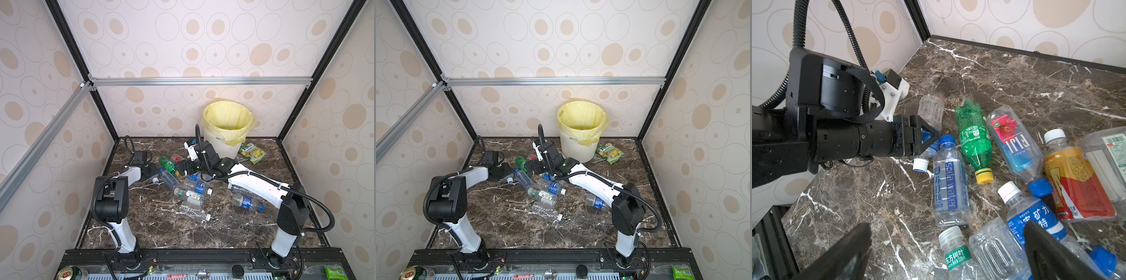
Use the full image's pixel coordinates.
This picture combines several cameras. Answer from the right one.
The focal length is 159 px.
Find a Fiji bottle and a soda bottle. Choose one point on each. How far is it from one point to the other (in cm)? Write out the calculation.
Fiji bottle: pixel (1015, 144), depth ≈ 26.9 cm
Soda bottle: pixel (950, 186), depth ≈ 27.1 cm
Gap across the image ≈ 12.9 cm
Depth gap = 27.1 − 26.9 = 0.2 cm
Distance = √(gap across the image² + depth gap²) = √(12.9² + 0.2²) = 12.9 cm
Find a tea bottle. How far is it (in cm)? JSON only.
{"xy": [957, 259], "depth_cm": 23.5}
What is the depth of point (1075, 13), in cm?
32.4
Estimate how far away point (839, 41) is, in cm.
43.9
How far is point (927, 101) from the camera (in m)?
0.370
